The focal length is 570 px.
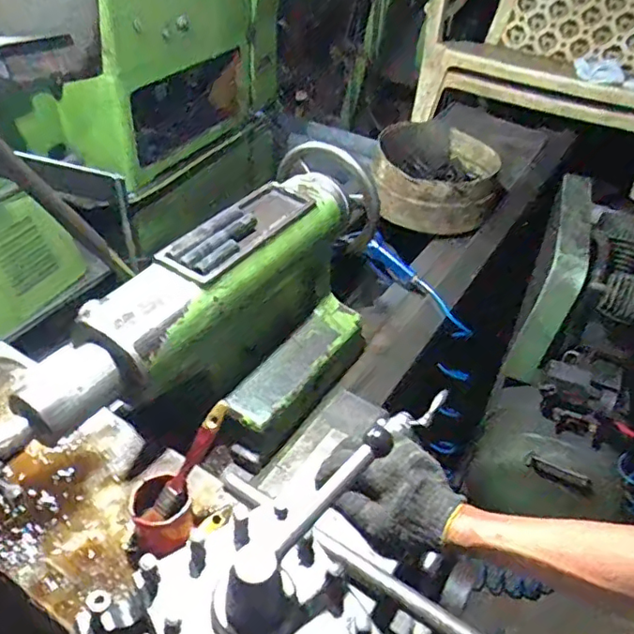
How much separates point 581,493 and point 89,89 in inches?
63.48

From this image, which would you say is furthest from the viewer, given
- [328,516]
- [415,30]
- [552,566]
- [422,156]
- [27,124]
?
[415,30]

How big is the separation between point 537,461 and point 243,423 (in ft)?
2.60

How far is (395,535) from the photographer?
21.90 inches

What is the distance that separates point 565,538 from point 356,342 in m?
0.56

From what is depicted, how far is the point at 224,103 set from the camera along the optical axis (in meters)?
2.17

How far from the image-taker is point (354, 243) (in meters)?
1.15

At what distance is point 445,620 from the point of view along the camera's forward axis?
1.668 feet

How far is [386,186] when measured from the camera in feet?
4.23

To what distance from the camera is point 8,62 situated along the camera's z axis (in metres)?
1.29

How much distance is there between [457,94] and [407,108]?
0.32 m

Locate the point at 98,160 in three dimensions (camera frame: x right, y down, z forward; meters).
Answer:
(-0.662, -0.474, 1.744)

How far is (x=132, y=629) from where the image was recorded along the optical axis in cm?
44.4

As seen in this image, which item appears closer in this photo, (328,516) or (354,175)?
(328,516)

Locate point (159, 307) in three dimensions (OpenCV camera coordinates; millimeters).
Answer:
(-176, -11, 643)

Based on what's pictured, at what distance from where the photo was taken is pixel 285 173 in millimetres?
959

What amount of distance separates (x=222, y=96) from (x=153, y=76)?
0.49 meters

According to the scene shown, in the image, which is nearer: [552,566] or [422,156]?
[552,566]

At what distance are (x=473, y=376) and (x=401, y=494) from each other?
0.73 metres

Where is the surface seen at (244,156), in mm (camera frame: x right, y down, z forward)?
(-315, -696, 2486)

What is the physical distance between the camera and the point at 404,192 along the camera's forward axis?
1.27 m

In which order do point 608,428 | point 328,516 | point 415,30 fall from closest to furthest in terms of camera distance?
point 328,516 → point 608,428 → point 415,30

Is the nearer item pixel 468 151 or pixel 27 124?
pixel 468 151
